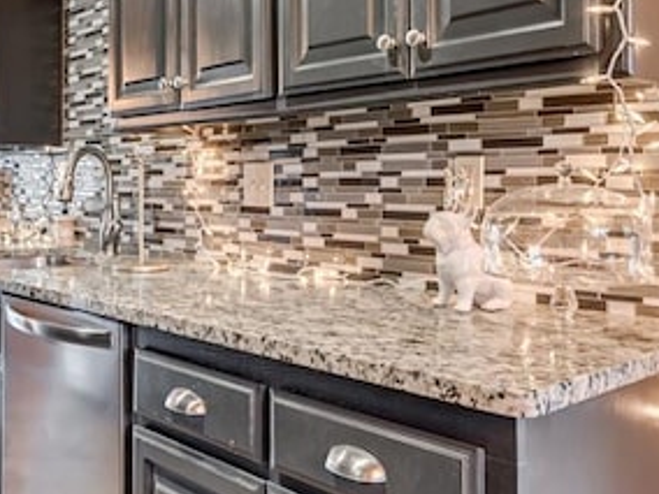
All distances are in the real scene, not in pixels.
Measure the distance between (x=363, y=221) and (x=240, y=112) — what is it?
0.40 metres

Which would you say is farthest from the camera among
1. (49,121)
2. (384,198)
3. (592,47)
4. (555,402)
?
(49,121)

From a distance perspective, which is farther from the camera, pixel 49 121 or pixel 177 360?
pixel 49 121

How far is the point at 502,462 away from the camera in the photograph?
99cm

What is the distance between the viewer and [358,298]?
1.71 m

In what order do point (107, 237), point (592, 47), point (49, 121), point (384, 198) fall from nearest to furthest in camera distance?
point (592, 47), point (384, 198), point (107, 237), point (49, 121)

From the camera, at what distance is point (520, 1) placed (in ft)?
4.12

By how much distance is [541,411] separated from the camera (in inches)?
38.1

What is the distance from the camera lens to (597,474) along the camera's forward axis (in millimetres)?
1109

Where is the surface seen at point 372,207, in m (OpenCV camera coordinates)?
(0.10, -0.10, 1.90)

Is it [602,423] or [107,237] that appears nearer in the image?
[602,423]

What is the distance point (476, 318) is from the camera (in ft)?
4.80

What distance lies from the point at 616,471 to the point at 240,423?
570mm

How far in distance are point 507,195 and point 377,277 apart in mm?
403

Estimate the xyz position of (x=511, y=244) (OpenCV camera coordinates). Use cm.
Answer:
(36, -1, 161)

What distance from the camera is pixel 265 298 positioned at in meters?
1.71

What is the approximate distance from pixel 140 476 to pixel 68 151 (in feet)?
6.13

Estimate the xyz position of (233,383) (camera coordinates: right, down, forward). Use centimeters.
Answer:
(-16, 23, 133)

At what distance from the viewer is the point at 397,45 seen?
1.43m

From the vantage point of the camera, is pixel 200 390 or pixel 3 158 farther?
pixel 3 158

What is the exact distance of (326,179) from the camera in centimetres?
202

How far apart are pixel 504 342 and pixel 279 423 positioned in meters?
0.37

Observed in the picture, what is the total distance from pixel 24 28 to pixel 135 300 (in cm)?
182
